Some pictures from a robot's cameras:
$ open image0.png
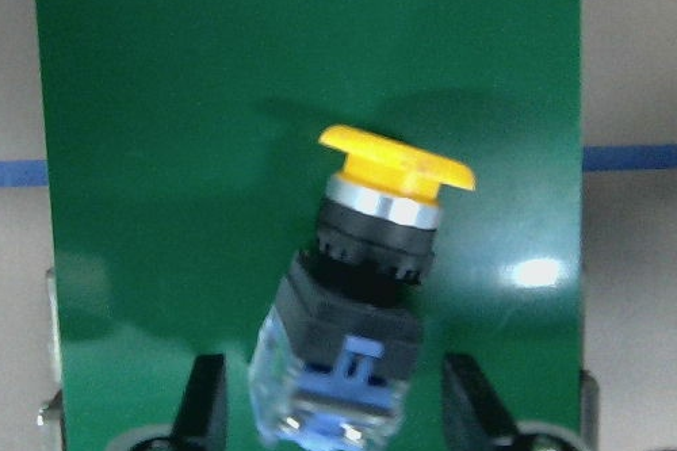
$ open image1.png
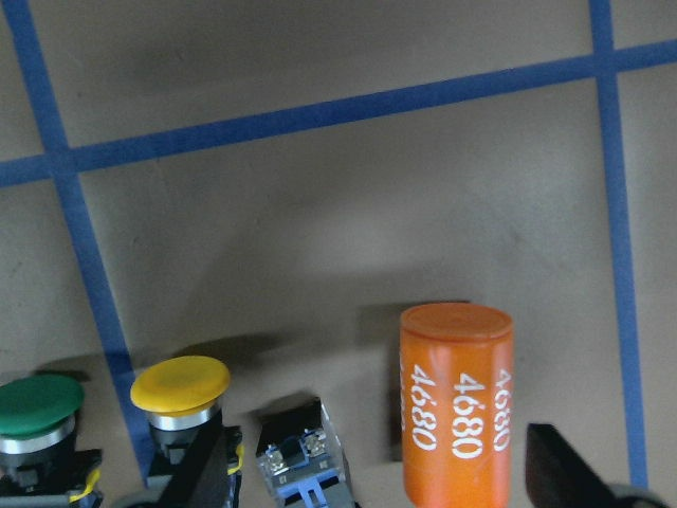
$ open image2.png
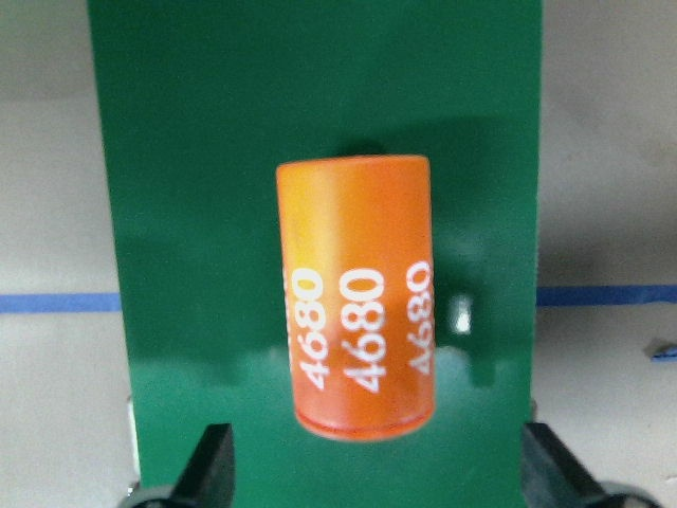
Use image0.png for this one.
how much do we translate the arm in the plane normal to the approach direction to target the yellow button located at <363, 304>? right 0.005m and up 0.022m
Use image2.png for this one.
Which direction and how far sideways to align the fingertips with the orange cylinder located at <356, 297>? left 0.008m
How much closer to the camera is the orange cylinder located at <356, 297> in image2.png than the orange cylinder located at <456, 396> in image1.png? 0.050m
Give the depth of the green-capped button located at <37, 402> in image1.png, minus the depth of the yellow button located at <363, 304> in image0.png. 0.039m
